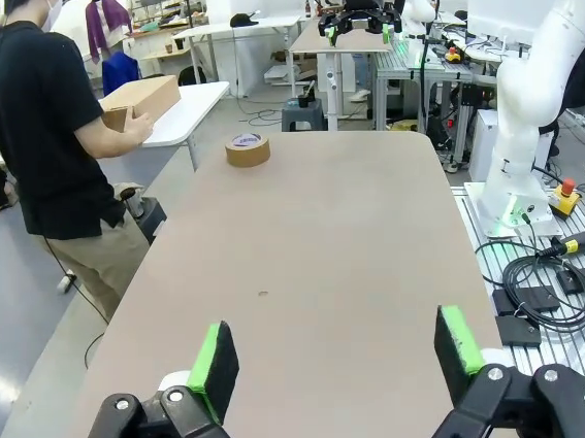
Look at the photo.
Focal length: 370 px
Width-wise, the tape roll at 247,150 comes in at 11 centimetres.
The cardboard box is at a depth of 124 centimetres.
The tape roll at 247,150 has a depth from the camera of 87 centimetres.
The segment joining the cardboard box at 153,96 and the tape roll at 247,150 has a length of 61 centimetres.
